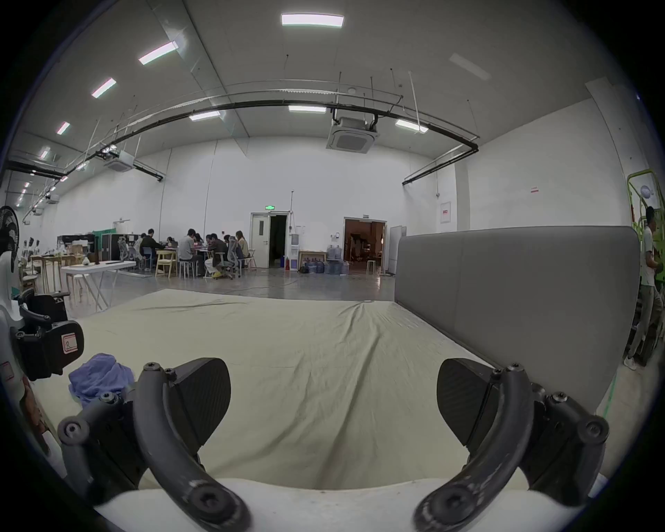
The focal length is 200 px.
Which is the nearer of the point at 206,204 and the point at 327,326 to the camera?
the point at 327,326

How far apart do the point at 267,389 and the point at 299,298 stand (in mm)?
3098

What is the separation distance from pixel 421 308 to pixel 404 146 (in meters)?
8.032

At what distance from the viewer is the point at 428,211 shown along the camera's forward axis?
7630 mm

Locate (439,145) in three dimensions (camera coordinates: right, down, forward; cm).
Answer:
(418.4, -474.6, 604.3)

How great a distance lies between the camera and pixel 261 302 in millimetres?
1297

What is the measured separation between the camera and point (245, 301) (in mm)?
1273

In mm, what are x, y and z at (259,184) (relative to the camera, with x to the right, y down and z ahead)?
(-2756, -3085, 6696)

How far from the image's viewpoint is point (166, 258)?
13.539 feet

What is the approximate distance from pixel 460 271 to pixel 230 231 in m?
7.549

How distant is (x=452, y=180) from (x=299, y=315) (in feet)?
26.892

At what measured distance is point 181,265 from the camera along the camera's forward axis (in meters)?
4.209

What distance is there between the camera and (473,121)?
3836 millimetres

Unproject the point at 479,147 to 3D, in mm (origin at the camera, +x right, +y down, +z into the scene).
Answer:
(5526, -4467, 5096)

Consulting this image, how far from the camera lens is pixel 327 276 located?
20.688ft

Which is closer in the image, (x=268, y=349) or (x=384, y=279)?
(x=268, y=349)

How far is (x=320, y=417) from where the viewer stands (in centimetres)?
37.4

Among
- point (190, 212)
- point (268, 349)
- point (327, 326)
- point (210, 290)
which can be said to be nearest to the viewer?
point (268, 349)

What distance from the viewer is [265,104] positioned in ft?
9.475

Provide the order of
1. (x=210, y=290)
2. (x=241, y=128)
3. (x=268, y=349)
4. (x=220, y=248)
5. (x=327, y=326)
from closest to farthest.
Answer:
(x=268, y=349)
(x=327, y=326)
(x=210, y=290)
(x=220, y=248)
(x=241, y=128)

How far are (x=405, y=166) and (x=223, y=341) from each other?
878.9 cm

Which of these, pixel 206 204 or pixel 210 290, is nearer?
pixel 210 290

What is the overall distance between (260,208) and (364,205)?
3.964m
